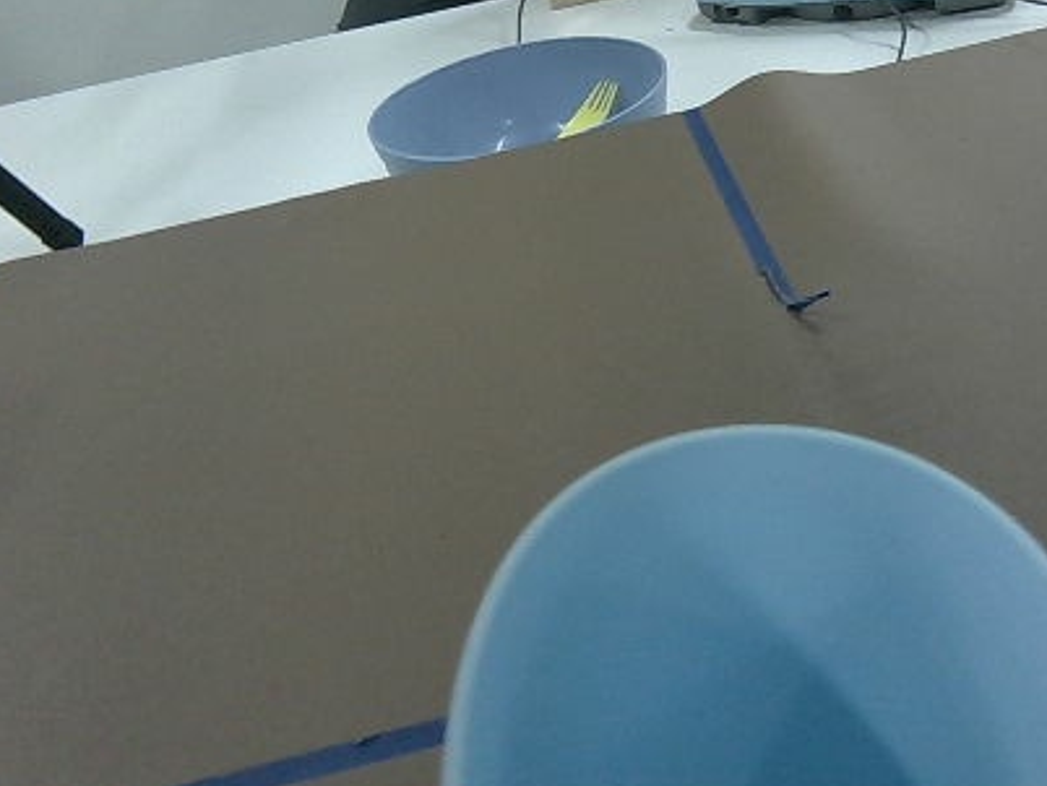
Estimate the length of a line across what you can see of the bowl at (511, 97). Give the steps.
Actual size ≈ 19.8 cm
Opposite edges: (367, 130), (664, 62)
Apparent size = √((664 - 367)² + (130 - 62)²) = 305 px
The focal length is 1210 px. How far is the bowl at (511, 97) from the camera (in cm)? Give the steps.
Depth = focal length · actual size / apparent size = 1210 · 19.8 / 305 = 78.6 cm
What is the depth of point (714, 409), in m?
0.451
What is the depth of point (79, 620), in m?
0.409
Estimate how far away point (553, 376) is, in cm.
48.8
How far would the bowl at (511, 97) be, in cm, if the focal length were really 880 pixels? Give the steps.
Depth = focal length · actual size / apparent size = 880 · 19.8 / 305 = 57.1 cm
